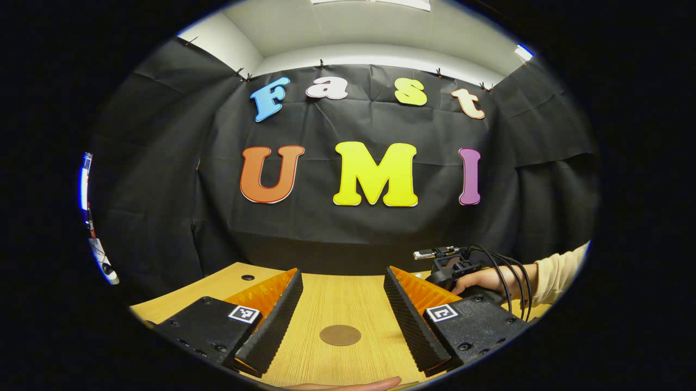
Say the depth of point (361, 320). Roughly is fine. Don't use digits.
thirty-three centimetres
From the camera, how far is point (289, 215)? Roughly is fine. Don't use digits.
sixty-four centimetres
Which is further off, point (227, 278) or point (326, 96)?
point (326, 96)
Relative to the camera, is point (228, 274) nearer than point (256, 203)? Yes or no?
yes
